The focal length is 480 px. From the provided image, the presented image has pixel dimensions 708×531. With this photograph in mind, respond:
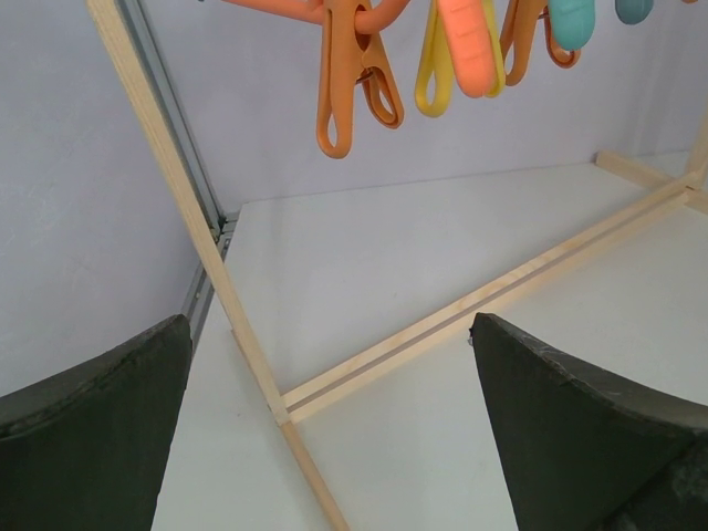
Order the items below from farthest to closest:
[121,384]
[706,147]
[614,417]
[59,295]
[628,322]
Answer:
[706,147]
[628,322]
[59,295]
[121,384]
[614,417]

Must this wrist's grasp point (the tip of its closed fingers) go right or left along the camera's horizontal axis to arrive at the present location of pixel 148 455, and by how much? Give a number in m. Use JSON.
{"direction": "left", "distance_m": 0.043}

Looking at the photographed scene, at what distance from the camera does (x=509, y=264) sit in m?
0.605

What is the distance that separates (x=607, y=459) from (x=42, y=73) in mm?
547

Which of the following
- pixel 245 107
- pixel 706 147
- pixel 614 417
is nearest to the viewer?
pixel 614 417

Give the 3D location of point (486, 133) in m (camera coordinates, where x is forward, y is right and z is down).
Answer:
(0.722, 0.199, -0.199)

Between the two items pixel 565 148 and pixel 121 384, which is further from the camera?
pixel 565 148

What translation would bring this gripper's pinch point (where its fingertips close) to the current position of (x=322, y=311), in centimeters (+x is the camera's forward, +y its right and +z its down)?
(43.8, -3.3, 3.8)

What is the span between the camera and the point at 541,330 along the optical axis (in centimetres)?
52.0

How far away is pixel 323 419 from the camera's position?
47.1 cm

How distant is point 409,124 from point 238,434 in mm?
493

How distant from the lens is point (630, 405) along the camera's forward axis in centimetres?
7.8

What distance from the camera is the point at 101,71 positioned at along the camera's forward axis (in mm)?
541

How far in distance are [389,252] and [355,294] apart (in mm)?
90

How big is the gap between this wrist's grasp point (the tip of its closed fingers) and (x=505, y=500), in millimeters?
327

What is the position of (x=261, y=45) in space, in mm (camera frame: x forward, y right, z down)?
(640, -126, -298)

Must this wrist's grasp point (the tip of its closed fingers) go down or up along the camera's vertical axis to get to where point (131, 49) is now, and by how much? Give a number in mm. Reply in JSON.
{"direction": "up", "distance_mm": 125}

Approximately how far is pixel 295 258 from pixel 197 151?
24.5 cm

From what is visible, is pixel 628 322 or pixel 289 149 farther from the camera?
pixel 289 149

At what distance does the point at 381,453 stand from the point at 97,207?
396 mm

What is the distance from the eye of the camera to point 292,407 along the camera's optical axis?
45.7cm

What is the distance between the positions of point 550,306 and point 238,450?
370 millimetres

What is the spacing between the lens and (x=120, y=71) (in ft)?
0.761

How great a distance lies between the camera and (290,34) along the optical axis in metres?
0.632

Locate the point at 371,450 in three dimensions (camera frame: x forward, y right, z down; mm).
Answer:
(440, 16, 172)

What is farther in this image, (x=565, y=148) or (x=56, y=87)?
(x=565, y=148)

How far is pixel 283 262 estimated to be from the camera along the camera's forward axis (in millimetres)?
668
